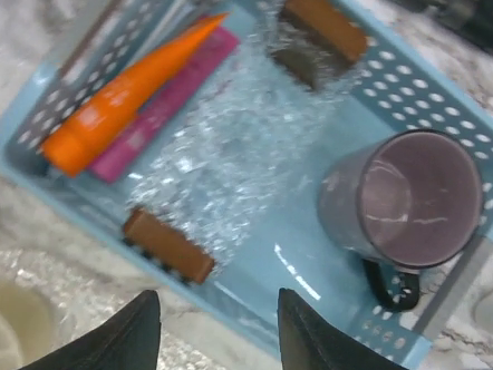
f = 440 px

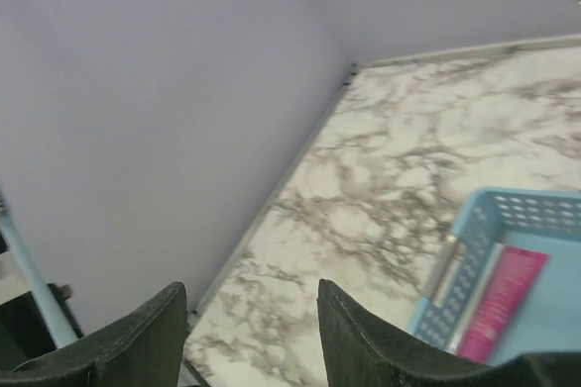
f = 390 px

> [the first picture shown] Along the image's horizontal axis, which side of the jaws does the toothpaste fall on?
left
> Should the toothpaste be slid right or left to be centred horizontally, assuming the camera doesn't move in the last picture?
left
